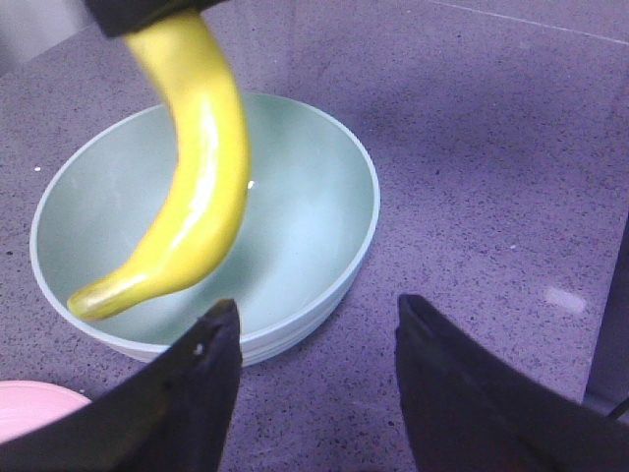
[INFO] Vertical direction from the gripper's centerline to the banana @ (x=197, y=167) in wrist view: up
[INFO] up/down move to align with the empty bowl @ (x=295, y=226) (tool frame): down by 6.2 centimeters
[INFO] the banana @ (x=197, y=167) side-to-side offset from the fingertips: left by 4.4 centimeters
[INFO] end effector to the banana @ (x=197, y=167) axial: 8.7 centimeters
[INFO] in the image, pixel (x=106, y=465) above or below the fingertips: below
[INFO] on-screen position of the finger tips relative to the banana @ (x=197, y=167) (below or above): below
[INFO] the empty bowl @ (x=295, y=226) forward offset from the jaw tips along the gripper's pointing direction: 23.8 centimeters
